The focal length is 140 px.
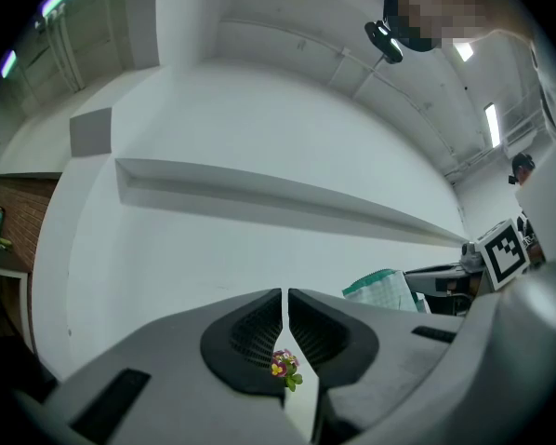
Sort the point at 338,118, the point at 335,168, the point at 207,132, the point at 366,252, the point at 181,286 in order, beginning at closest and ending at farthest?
the point at 181,286 → the point at 207,132 → the point at 335,168 → the point at 366,252 → the point at 338,118

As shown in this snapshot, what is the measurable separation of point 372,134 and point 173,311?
1.815 meters

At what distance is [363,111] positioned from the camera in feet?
3.969

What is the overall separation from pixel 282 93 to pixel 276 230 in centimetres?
101.5

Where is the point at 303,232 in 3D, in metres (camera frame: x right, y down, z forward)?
(0.124, 0.048, 0.674)

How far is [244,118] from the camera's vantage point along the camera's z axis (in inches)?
24.42

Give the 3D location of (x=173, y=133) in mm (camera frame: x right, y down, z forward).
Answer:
(-473, -395, 486)

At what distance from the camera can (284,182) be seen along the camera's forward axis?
572 millimetres

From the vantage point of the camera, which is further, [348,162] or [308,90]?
[308,90]

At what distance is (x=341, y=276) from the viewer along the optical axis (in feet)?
2.134

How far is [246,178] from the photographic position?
562mm

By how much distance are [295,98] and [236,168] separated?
2.789ft

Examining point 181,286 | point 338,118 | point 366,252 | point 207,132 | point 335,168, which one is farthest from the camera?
point 338,118

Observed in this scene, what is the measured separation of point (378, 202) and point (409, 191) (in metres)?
0.564

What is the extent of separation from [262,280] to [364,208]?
68.1 cm

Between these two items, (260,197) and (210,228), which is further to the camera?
(260,197)

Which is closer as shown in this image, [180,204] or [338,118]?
[180,204]

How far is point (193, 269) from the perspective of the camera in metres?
0.499

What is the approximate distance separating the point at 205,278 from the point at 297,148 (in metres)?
0.709

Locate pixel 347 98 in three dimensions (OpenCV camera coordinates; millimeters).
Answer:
(808, -1479, 1225)

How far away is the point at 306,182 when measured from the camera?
1.885ft

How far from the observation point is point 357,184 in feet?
2.208

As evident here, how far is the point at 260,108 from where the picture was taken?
0.687 m
